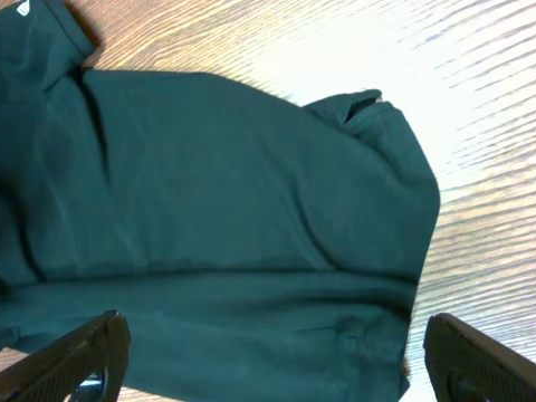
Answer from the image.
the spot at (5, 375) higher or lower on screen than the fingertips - lower
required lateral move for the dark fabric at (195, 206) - left
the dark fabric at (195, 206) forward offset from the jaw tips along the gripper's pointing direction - 243 millimeters
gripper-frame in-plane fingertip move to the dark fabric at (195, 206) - left: 79 millimeters, down: 79 millimeters
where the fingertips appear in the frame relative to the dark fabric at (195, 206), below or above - below
